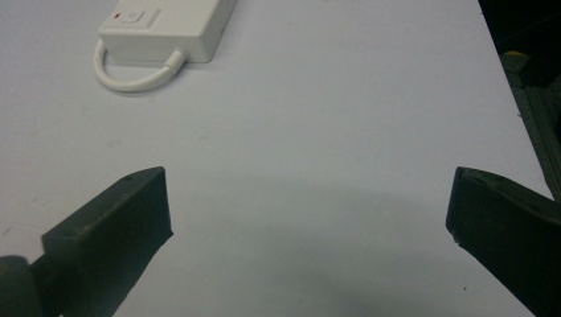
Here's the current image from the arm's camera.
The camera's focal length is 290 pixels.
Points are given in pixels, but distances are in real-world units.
The spot at pixel (x=364, y=77) from the spot at pixel (x=195, y=123), distance? Answer in a sentence.
A straight line from the spot at pixel (x=364, y=77) to the spot at pixel (x=195, y=123) would be 12.6cm long.
The spot at pixel (x=159, y=214) from the spot at pixel (x=265, y=122), distance? Answer in a sentence.
A straight line from the spot at pixel (x=159, y=214) to the spot at pixel (x=265, y=122) would be 11.8cm long.
The spot at pixel (x=224, y=126) from the spot at pixel (x=87, y=25), distance? Answer in a sentence.
A straight line from the spot at pixel (x=224, y=126) to the spot at pixel (x=87, y=25) would be 20.0cm long.
Going by depth from the camera, is the spot at pixel (x=87, y=25) the nearer one relative to the spot at pixel (x=132, y=20)?
nope
The spot at pixel (x=159, y=214) vs the spot at pixel (x=195, y=123): is the first one nearer the camera?
yep
how far away is the spot at pixel (x=265, y=122) from the camera in this shot
Answer in a sentence.
From the lens, the spot at pixel (x=265, y=122) is about 19.1cm away.
